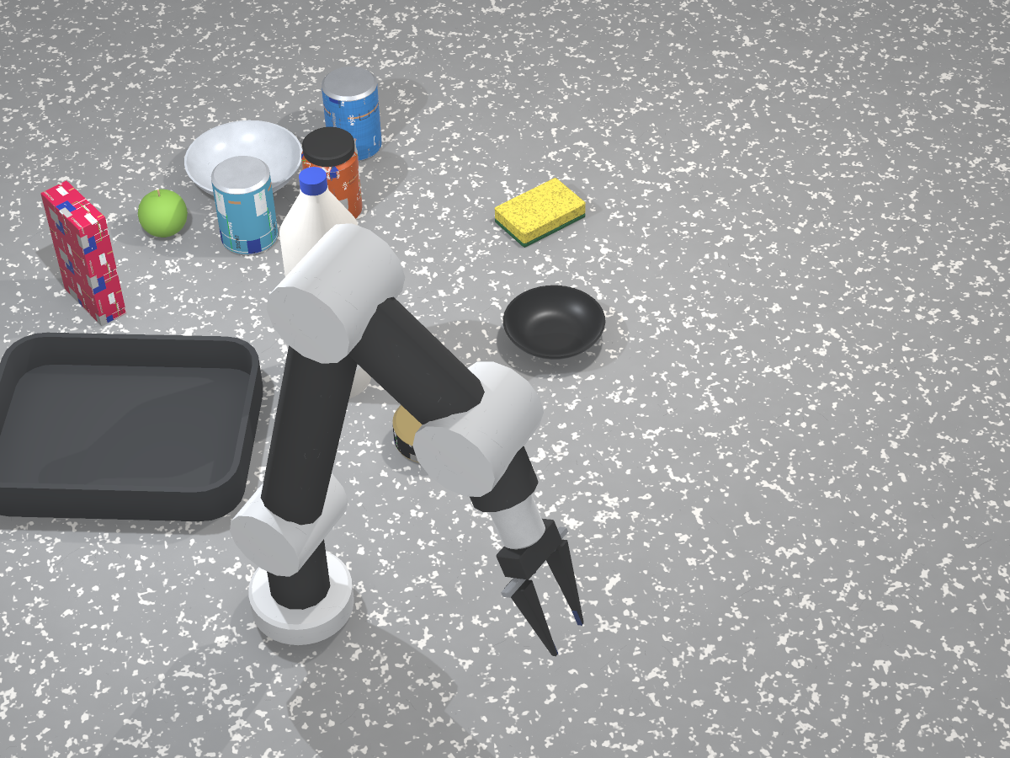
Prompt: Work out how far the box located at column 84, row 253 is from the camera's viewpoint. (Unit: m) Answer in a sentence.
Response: The box located at column 84, row 253 sits 2.22 m from the camera.

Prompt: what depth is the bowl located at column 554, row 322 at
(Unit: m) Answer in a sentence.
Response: Relative to the camera, the bowl located at column 554, row 322 sits at a depth of 2.30 m.

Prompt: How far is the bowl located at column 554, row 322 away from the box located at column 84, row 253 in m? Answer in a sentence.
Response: Taking depth into account, the bowl located at column 554, row 322 and the box located at column 84, row 253 are 0.57 m apart.

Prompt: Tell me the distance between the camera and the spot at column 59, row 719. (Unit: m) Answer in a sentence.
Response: The image puts the spot at column 59, row 719 at a depth of 1.91 m.

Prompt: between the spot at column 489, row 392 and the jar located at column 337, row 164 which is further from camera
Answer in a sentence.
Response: In this photo, of the spot at column 489, row 392 and the jar located at column 337, row 164, the more distant one is the jar located at column 337, row 164.

